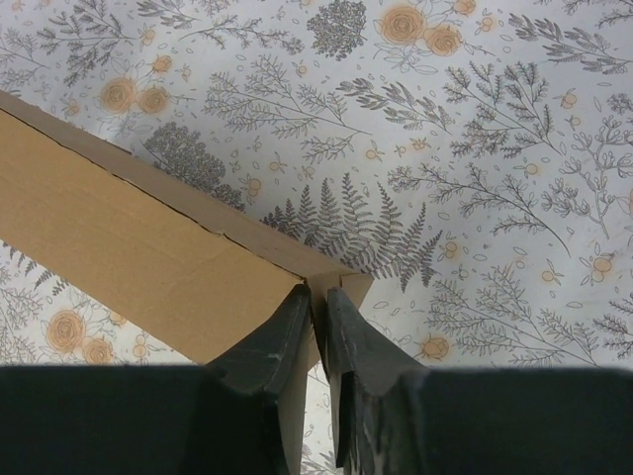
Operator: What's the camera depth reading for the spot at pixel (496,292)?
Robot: About 345 millimetres from the camera.
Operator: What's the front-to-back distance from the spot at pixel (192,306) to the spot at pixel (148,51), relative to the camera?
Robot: 243 millimetres.
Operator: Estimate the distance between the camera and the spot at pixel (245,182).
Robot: I'd say 397 millimetres.
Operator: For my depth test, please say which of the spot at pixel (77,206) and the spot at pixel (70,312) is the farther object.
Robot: Looks like the spot at pixel (70,312).
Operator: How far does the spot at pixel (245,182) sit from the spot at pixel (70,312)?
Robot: ~209 millimetres
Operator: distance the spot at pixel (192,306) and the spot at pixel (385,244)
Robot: I get 208 millimetres.
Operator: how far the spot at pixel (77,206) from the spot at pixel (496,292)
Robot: Around 302 millimetres.
